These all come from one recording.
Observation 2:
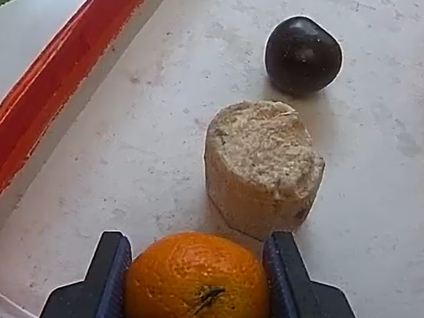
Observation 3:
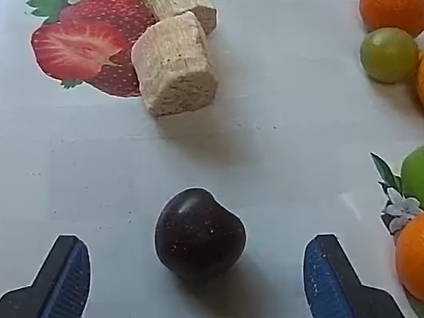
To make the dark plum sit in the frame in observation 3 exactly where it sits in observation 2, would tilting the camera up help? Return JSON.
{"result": "no"}
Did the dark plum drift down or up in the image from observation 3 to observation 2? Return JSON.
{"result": "up"}
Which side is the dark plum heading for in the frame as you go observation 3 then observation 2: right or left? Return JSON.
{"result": "right"}
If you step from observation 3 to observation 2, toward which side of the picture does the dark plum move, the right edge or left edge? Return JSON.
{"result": "right edge"}
